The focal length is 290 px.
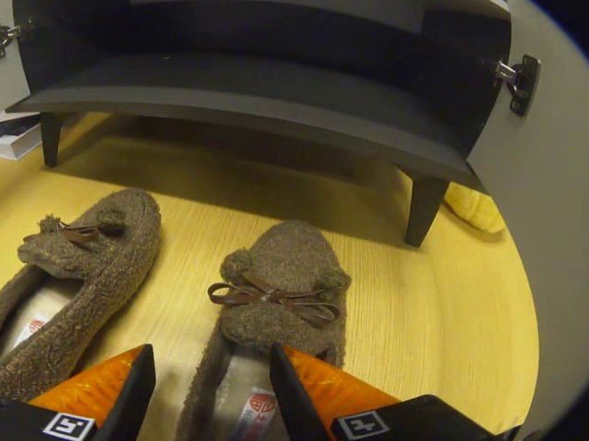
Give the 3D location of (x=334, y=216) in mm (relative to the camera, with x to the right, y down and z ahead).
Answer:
(45, -6, 320)

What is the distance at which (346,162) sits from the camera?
0.403 m

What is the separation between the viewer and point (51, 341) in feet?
0.342

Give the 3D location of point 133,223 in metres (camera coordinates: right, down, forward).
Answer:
(-0.120, 0.002, 0.190)

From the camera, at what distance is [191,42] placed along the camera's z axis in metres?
0.373

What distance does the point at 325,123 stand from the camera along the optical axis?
20.7 cm

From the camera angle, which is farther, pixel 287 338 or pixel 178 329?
pixel 178 329

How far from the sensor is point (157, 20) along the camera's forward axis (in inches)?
13.06

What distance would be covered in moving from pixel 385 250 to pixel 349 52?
0.353 meters

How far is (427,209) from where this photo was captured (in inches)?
11.69

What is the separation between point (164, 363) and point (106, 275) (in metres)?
0.087

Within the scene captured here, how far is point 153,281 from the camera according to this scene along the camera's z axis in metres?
0.213

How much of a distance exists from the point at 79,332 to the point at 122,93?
0.762ft

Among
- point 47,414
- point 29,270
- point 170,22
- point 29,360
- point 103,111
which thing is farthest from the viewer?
point 170,22

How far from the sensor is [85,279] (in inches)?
5.59

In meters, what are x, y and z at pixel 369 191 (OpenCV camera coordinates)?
(0.100, -0.043, 0.366)

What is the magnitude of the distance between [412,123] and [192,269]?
264mm

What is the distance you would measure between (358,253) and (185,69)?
11.76 inches

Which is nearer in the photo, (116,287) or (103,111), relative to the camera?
(116,287)

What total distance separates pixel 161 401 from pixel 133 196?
7.54 inches

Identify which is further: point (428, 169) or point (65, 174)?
point (65, 174)

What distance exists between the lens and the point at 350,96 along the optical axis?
26.8 centimetres

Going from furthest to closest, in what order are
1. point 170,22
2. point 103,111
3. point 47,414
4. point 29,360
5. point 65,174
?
point 170,22, point 65,174, point 103,111, point 29,360, point 47,414
